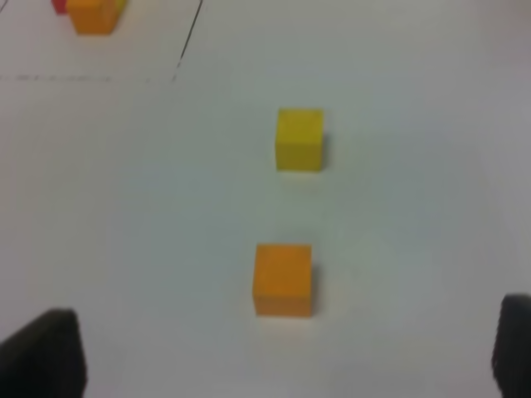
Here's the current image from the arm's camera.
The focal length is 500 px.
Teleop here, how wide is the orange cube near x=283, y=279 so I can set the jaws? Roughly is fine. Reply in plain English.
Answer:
For the orange cube near x=283, y=279, the width is 4 centimetres.
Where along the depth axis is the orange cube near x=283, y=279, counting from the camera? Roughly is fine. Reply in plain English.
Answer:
The camera sees the orange cube near x=283, y=279 at a depth of 35 centimetres.
